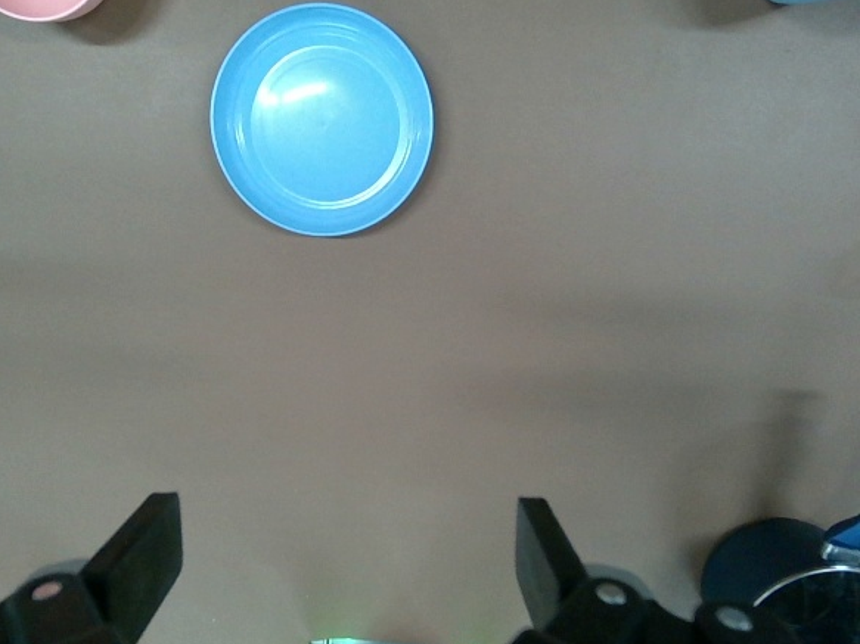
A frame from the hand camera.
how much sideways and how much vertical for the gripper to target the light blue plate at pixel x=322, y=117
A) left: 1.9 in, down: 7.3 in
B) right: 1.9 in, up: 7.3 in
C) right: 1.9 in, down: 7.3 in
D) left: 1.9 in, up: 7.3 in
D
